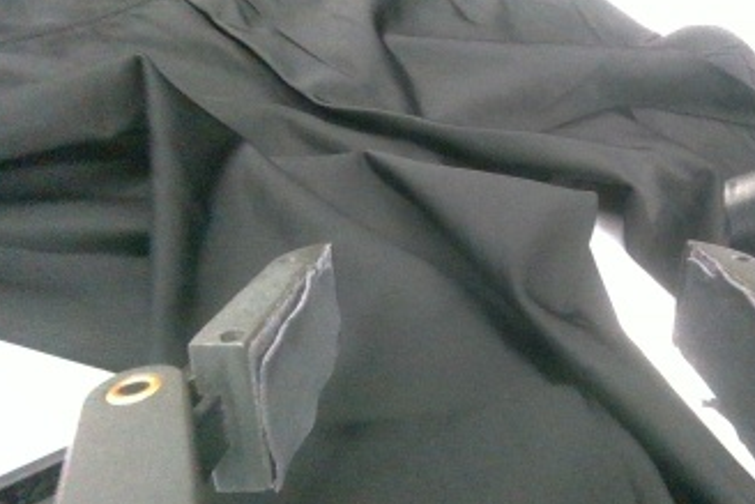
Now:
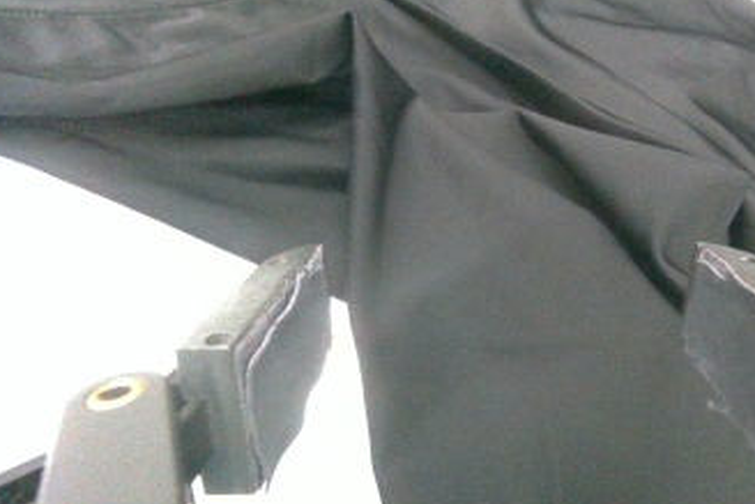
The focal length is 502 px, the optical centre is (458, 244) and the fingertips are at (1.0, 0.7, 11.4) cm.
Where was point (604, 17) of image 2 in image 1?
[468, 37]
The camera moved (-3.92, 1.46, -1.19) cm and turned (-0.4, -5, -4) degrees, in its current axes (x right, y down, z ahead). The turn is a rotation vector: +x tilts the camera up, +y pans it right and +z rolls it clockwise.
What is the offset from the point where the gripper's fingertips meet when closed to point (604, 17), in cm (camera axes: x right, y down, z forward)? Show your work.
Same point in image 1: (468, 37)
Lens distortion: small
Corrected for the turn = (468, 37) rotated by (0.4, 5, 4) degrees = (527, 34)
Parallax in x = 527 - 604 = -77 px
Pixels from centre = 527 - 458 = 69 px
Depth = (focal length * move right - pixels from centre * move ahead) / parallax = (502 * (-3.92) - 69 * (-1.19)) / (-77) = (-1967.84 - (-82.11)) / (-77) = -1885.73 / (-77) = 24.5 cm
Right of the camera = (x - centre x) * depth / focal length = (604 - 458) * 24.5 / 502 = 7.1 cm
Down from the camera = (y - centre y) * depth / focal length = (17 - 244) * 24.5 / 502 = -11.1 cm
From the fingertips = (right, down, depth) - fingertips = (7.1, -11.1, 24.5) - (1.0, 0.7, 11.4) = (6.1, -11.8, 13.1) cm
Between the fingers? no
